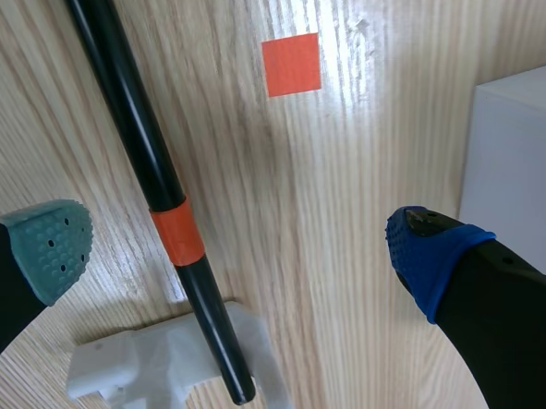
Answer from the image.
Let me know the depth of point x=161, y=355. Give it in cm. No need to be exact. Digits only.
16

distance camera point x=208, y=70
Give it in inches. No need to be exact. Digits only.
5

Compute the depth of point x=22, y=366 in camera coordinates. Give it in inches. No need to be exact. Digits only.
6

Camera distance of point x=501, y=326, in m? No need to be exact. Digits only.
0.07

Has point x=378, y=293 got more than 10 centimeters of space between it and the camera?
Yes.

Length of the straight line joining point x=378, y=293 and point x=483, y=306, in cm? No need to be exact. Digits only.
13

